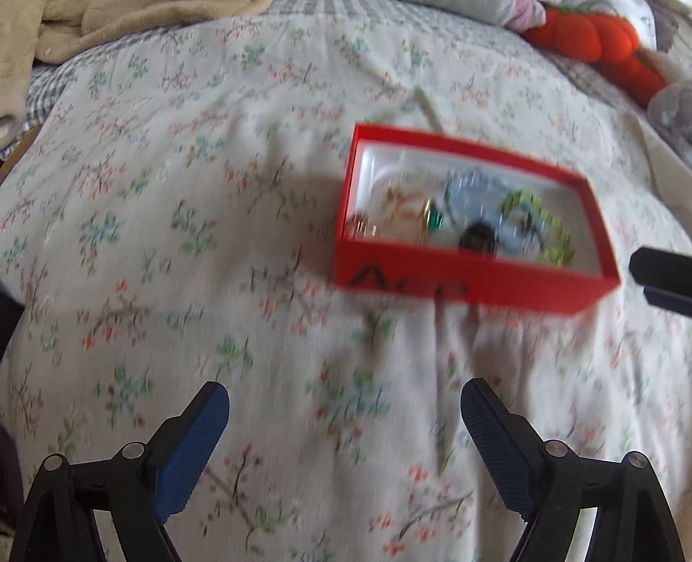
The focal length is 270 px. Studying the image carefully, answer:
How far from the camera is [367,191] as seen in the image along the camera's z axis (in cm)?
18.5

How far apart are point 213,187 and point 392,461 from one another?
0.723ft

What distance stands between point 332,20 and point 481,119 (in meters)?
0.234

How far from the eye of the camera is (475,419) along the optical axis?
93mm

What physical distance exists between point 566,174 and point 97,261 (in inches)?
13.78

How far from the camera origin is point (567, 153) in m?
0.304

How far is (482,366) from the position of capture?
0.180 m

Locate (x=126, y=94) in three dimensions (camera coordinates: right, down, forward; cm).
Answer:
(-30.7, -27.4, 29.3)

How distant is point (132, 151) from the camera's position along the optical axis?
22.4 centimetres

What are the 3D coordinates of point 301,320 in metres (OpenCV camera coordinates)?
(-0.026, 0.017, 0.181)

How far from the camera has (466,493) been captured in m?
0.146

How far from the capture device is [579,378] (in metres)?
0.176

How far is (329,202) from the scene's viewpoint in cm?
22.0

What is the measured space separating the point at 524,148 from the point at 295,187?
25.4 cm

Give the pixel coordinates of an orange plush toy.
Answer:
(601, 39)

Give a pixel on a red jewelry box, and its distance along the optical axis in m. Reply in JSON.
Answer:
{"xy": [471, 287], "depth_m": 0.173}

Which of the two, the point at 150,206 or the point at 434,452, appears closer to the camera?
the point at 434,452

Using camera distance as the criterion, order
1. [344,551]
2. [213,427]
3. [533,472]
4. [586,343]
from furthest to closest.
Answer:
[586,343] → [344,551] → [213,427] → [533,472]

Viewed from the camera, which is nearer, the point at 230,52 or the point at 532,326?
the point at 532,326
